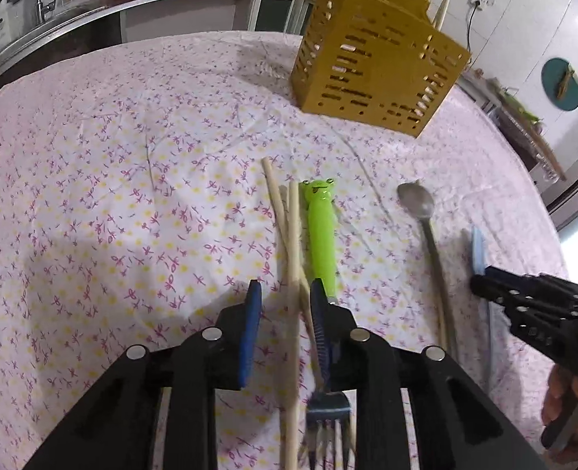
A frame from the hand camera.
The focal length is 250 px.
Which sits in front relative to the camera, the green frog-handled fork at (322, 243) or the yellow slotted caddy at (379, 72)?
the green frog-handled fork
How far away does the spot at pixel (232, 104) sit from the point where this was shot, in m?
0.196 meters
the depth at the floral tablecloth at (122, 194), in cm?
13.4 centimeters
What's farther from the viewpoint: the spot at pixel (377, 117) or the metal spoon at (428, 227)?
the spot at pixel (377, 117)
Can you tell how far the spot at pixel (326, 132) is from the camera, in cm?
21.0 centimeters
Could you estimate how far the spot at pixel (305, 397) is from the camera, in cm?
11.3 centimeters
